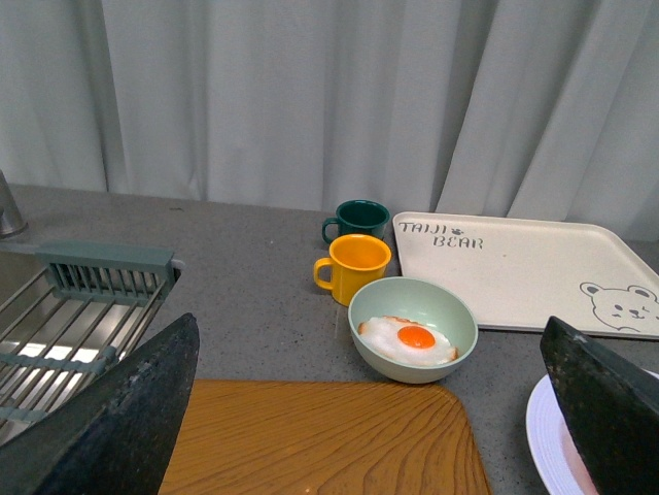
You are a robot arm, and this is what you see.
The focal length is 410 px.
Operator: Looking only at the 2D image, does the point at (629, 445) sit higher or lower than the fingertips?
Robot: Lower
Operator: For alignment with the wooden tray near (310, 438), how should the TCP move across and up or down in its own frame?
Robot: Left: 26 millimeters and down: 253 millimeters
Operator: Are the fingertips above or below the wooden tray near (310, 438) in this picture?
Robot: Above
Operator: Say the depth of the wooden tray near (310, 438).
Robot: 359 millimeters
